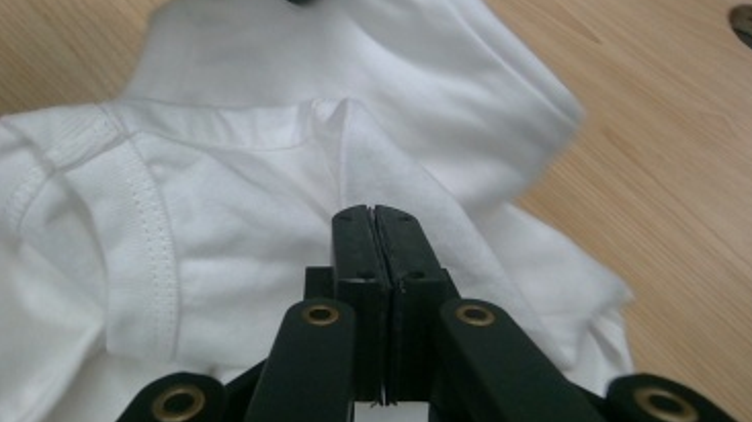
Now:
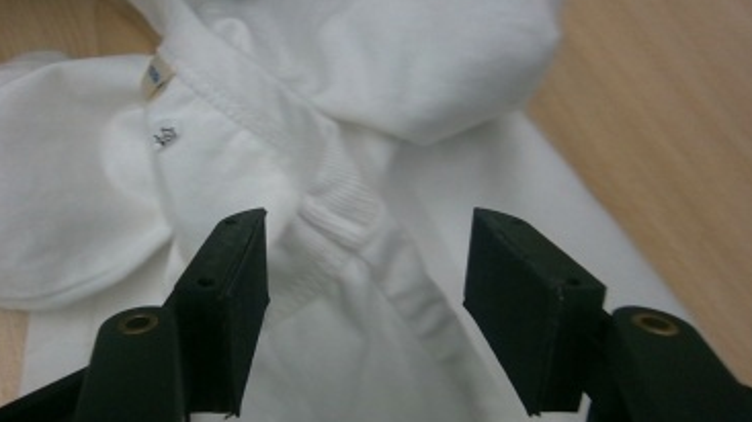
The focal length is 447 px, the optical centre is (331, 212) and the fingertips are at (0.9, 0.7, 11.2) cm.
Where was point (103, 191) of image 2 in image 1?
[24, 326]
